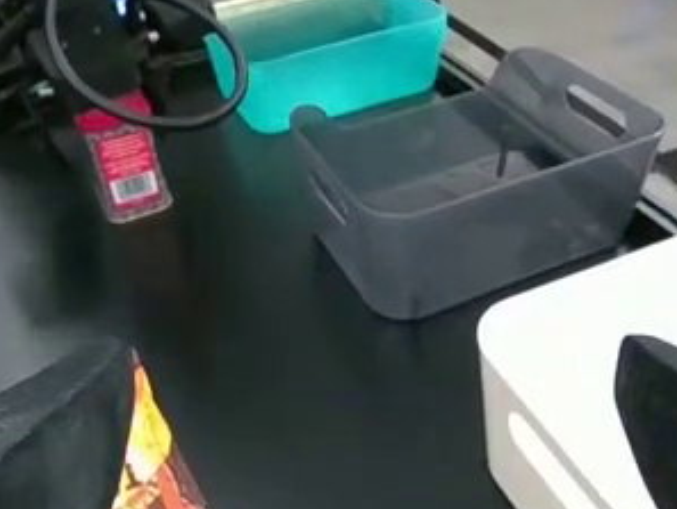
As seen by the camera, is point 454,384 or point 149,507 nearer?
point 149,507

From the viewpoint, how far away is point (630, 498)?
0.792ft

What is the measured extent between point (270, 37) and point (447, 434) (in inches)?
16.43

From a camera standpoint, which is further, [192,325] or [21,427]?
[192,325]

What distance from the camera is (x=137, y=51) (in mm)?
415

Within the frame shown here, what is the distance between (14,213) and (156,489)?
0.28 meters

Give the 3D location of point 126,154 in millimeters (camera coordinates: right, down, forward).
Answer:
(-142, -67, 492)

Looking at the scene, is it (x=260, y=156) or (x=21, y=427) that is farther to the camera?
(x=260, y=156)

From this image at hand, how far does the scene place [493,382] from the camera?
29.7cm

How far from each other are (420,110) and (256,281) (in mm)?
162

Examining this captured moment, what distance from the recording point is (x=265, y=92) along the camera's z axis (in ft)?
1.89

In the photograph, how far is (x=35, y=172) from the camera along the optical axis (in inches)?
22.89

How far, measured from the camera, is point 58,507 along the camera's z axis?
80mm

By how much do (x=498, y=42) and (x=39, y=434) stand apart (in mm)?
2852

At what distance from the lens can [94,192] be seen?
0.55 metres

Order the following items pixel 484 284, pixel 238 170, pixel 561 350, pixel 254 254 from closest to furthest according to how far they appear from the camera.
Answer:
pixel 561 350, pixel 484 284, pixel 254 254, pixel 238 170

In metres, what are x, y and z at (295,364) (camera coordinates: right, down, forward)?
(-0.024, 0.060, 0.406)

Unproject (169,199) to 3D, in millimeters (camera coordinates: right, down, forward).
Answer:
(-121, -39, 531)

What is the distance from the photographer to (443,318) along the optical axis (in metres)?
0.43

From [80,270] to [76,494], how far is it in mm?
420

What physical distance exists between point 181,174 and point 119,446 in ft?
1.59

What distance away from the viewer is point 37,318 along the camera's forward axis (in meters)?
0.45

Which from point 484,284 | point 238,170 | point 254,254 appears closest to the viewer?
point 484,284
